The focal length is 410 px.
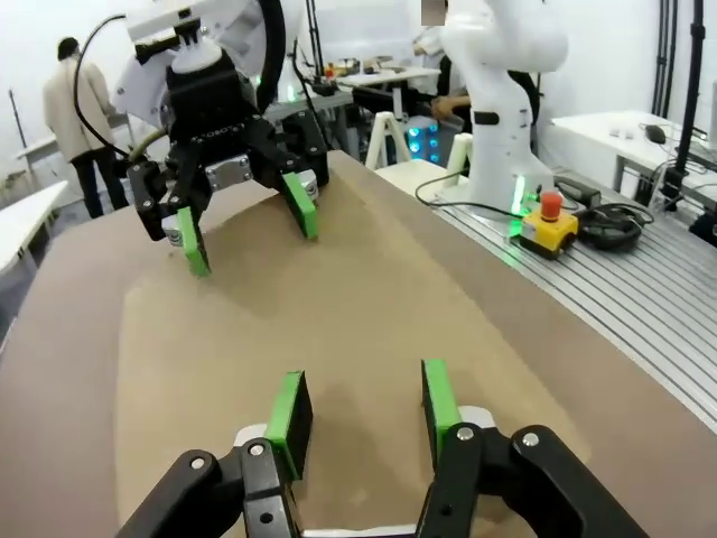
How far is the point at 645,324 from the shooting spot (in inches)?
19.58

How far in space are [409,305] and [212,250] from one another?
134 millimetres

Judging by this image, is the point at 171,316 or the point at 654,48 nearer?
the point at 171,316

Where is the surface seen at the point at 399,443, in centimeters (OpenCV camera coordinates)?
(1.5, 6.5, 14.7)

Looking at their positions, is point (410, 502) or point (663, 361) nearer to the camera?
point (410, 502)

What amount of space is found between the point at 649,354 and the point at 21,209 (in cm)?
141.0

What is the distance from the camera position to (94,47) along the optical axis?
2645 millimetres

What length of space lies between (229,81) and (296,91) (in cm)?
205.0

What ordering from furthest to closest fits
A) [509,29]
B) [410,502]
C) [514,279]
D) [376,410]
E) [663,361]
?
[509,29] > [663,361] > [514,279] > [376,410] > [410,502]

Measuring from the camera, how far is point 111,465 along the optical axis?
0.244 meters

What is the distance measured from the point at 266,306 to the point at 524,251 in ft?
1.906

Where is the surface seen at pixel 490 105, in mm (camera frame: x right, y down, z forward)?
(228, -296, 647)

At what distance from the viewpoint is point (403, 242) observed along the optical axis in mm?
224

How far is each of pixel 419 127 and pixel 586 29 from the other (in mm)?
1341

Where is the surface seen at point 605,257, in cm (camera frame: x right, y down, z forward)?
(44.2, -3.2, 64.1)

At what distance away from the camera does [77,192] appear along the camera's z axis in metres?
3.182

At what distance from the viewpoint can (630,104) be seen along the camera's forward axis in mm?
1942

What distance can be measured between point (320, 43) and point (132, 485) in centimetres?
267.6

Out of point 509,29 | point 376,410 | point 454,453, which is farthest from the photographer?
point 509,29

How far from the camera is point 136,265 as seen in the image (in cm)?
49.2

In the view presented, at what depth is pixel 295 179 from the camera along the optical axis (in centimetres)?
23.5

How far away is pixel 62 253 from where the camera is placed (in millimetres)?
552

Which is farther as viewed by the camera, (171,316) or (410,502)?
(171,316)
